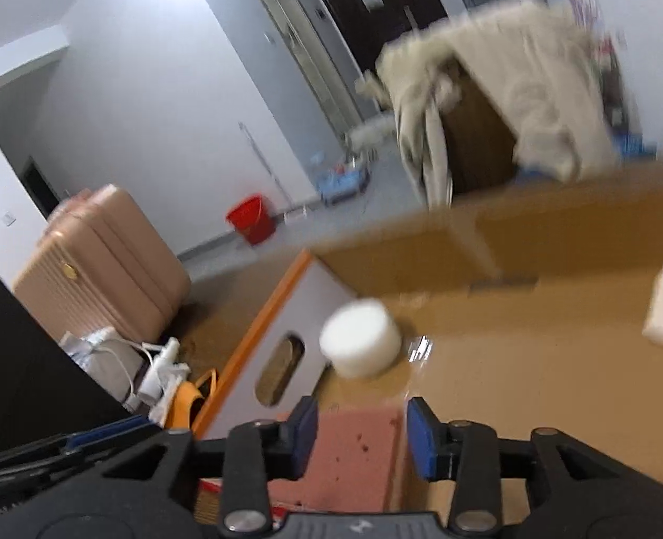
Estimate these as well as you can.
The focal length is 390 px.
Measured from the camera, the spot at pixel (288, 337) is 318 mm away.
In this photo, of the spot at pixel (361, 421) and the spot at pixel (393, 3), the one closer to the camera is the spot at pixel (361, 421).
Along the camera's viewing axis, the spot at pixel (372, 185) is 2790 mm out.
